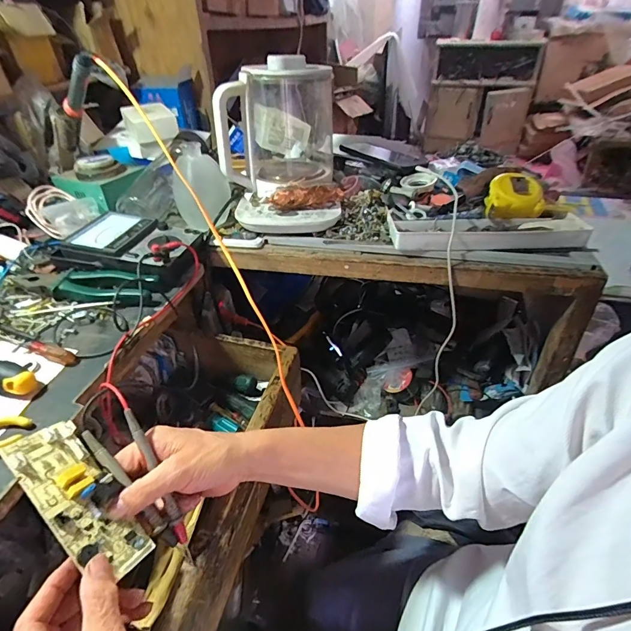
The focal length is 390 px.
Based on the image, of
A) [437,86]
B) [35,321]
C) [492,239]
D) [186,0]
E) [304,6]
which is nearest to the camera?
[35,321]

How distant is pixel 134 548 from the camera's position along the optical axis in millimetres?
327

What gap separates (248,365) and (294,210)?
25.2 cm

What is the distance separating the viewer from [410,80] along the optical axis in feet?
6.75

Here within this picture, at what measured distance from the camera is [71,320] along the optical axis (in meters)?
0.49

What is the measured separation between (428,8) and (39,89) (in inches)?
89.13

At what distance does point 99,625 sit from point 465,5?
2929mm

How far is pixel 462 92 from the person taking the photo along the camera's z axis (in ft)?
8.00

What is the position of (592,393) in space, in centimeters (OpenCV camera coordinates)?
(18.7, 5.3, 26.4)

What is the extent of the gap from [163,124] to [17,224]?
350 mm

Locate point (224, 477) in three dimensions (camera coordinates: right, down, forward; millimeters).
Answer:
(-87, 155, 373)

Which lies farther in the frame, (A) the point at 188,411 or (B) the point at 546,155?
(B) the point at 546,155

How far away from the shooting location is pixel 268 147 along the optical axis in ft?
2.52

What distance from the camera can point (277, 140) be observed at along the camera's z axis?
760 mm

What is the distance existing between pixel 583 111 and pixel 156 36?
2229 mm

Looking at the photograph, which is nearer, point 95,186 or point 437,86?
point 95,186

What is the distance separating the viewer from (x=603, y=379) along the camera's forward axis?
260mm

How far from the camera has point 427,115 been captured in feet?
7.93

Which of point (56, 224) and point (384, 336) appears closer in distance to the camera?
point (56, 224)

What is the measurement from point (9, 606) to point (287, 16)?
1.65 m

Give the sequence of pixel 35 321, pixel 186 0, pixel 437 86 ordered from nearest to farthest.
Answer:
pixel 35 321 → pixel 186 0 → pixel 437 86

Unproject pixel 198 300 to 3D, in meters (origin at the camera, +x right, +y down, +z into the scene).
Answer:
(-0.199, -0.026, 0.663)

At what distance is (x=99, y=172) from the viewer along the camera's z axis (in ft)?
2.10
